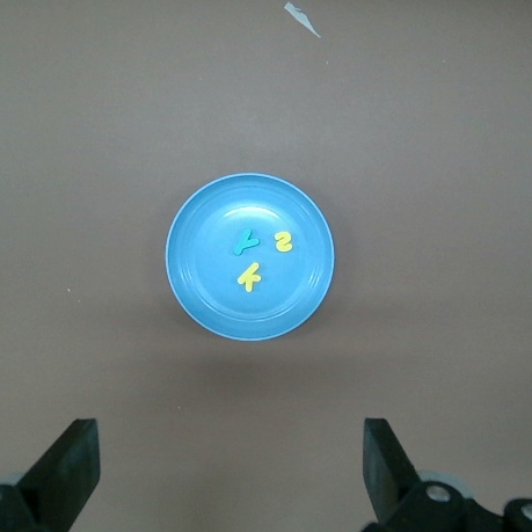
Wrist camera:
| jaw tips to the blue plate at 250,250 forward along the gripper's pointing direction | 38.1 cm |
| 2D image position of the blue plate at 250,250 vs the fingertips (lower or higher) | higher |
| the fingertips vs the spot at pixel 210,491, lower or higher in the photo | higher |
